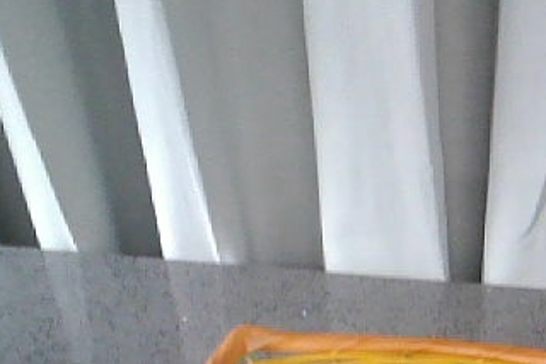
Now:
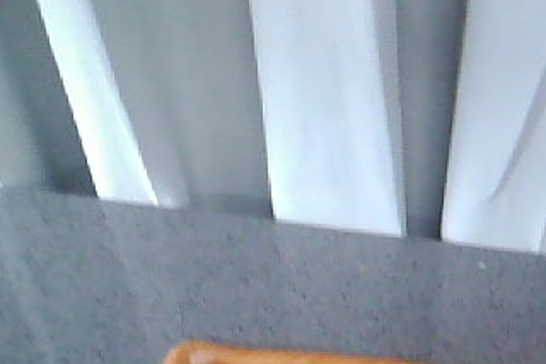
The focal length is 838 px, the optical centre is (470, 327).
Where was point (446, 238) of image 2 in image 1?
[487, 281]
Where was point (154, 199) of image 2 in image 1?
[216, 257]
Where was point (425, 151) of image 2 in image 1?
[466, 192]
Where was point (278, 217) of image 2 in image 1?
[330, 269]
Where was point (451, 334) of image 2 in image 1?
hidden
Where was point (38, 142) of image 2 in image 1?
[113, 213]
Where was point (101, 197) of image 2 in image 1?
[167, 258]
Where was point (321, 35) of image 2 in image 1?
[372, 72]
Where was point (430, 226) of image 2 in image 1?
[472, 272]
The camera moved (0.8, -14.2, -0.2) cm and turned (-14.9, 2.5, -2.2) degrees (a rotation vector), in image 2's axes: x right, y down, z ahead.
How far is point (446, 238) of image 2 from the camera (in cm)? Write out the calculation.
Same point in image 1: (487, 281)
Lens distortion: small
Corrected for the turn = (487, 281) rotated by (14.9, -2.5, 2.2) degrees = (456, 54)
Disparity in y = 54 - 238 = -184 px
Pixels from centre = 54 - 327 = -273 px
Depth = (focal length · move down - pixels from centre · move ahead) / disparity = (838 · (-14.2) - (-273) · (-0.2)) / (-184) = (-11899.6 - 54.6) / (-184) = -11954.2 / (-184) = 65.0 cm
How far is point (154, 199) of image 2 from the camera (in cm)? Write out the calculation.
Same point in image 1: (216, 257)
Lens distortion: small
Corrected for the turn = (216, 257) rotated by (14.9, -2.5, 2.2) degrees = (166, 13)
Disparity in y = 13 - 199 = -186 px
Pixels from centre = 13 - 327 = -314 px
Depth = (focal length · move down - pixels from centre · move ahead) / disparity = (838 · (-14.2) - (-314) · (-0.2)) / (-186) = (-11899.6 - 62.8) / (-186) = -11962.4 / (-186) = 64.3 cm
